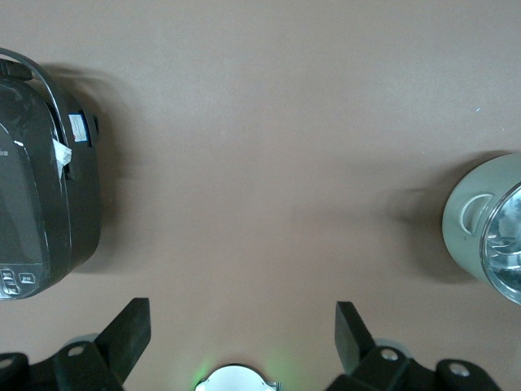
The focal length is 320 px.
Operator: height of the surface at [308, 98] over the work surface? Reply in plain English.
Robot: The surface at [308, 98] is 0 mm above the work surface.
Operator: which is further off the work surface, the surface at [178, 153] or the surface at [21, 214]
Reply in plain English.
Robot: Of the surface at [178, 153] and the surface at [21, 214], the surface at [21, 214] is higher.
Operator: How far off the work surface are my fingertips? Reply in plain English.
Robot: The fingertips are 465 mm off the work surface.
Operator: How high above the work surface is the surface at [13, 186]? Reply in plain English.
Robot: Measured up from the work surface, the surface at [13, 186] is at 185 mm.
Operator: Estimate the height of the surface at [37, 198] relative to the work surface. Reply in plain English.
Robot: The surface at [37, 198] is 181 mm above the work surface.
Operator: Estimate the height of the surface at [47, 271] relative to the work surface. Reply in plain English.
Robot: The surface at [47, 271] is 176 mm above the work surface.
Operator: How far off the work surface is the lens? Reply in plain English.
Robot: The lens's height over the work surface is 611 mm.
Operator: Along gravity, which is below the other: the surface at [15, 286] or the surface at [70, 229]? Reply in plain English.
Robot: The one that's lower is the surface at [70, 229].
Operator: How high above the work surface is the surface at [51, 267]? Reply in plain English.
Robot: Relative to the work surface, the height of the surface at [51, 267] is 172 mm.
